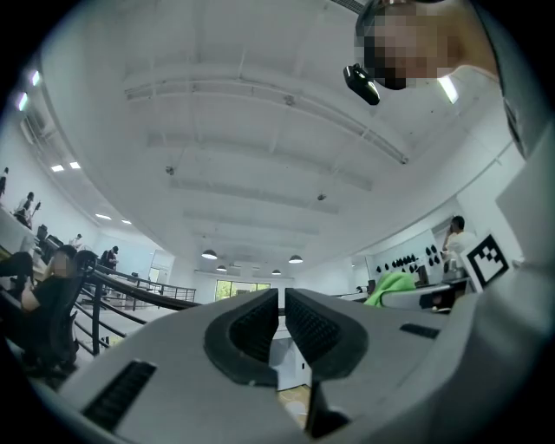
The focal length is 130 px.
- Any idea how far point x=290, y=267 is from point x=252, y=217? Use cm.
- It comes to 379 cm.
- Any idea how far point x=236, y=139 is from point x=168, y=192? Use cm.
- It comes to 274 cm.
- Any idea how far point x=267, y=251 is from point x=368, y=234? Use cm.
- It comes to 413 cm.
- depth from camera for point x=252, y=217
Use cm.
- Roughly 431 cm from the viewpoint.
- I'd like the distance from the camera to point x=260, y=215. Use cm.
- Estimated at 425 cm.
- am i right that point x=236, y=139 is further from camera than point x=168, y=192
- No
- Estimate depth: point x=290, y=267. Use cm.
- It's about 667 cm away.
